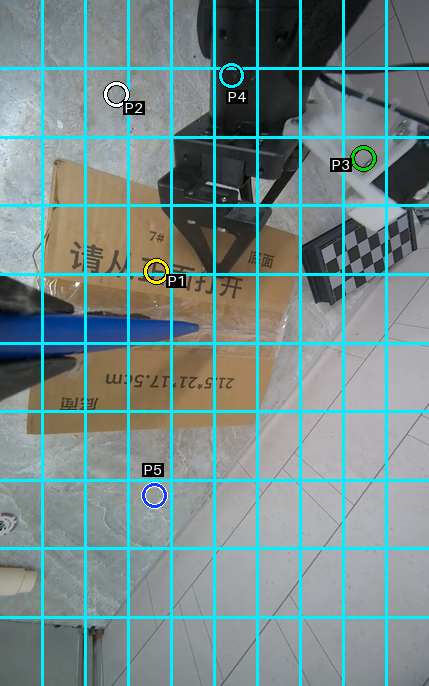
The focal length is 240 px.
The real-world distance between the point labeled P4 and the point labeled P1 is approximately 12 centimetres.
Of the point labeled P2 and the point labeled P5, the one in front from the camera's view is the point labeled P2.
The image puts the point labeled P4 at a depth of 13 centimetres.
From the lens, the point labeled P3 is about 15 centimetres away.
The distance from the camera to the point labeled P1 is 20 centimetres.
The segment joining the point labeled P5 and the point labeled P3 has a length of 57 centimetres.
